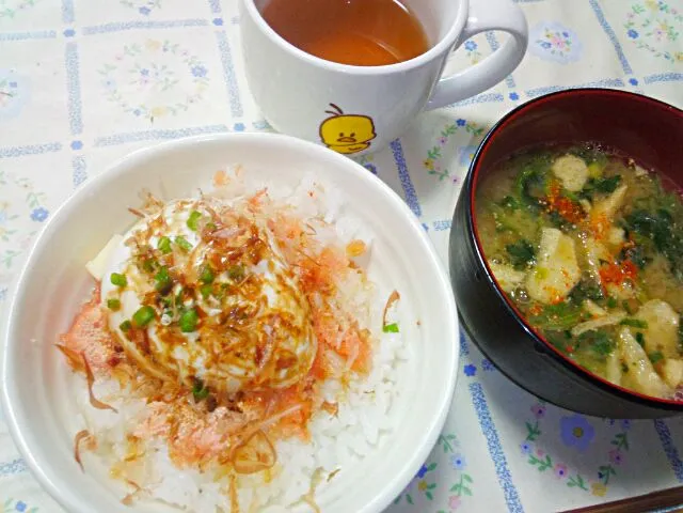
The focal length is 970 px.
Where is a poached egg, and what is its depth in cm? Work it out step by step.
Position in the image: (208, 299)
Endpoints: (121, 237), (308, 370)
Apparent size = sqrt((308 - 121)**2 + (370 - 237)**2) = 229 px
True size ~ 6.7 cm
Depth = focal length * true size / apparent size = 970 * 6.7 / 229 = 28.4 cm
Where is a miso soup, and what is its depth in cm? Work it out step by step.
Position in the image: (591, 261)
Endpoints: (521, 154), (681, 398)
Apparent size = sqrt((681 - 521)**2 + (398 - 154)**2) = 292 px
True size ~ 9.9 cm
Depth = focal length * true size / apparent size = 970 * 9.9 / 292 = 32.9 cm
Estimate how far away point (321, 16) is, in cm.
33.3
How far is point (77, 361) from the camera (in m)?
0.287
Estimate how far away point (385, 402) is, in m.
0.298
